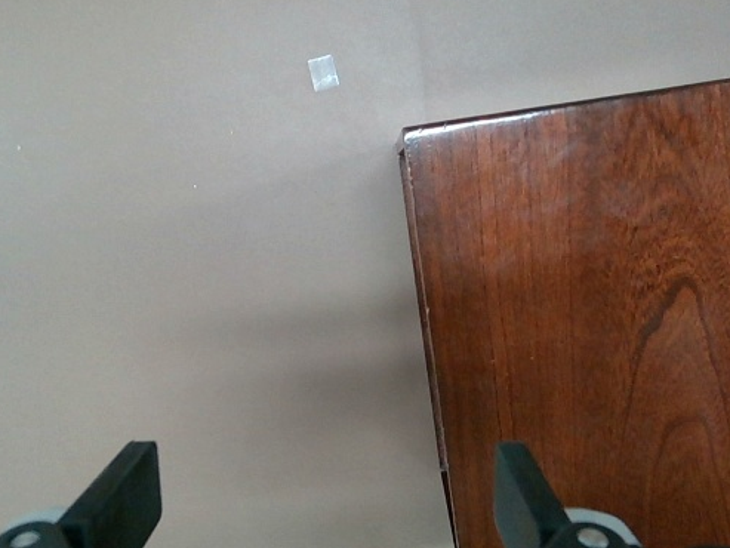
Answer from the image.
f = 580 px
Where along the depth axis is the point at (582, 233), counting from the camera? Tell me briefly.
Estimated at 34.7 centimetres.

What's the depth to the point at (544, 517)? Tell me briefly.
Somewhere near 11.7 centimetres.

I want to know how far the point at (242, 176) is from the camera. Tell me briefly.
54.9 centimetres from the camera.

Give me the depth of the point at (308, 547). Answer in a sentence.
The depth is 61.6 centimetres.

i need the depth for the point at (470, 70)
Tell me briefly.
About 52.9 centimetres.

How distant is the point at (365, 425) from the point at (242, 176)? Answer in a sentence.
It's about 27.9 centimetres.

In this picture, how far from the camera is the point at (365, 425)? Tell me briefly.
59.1 centimetres or so.

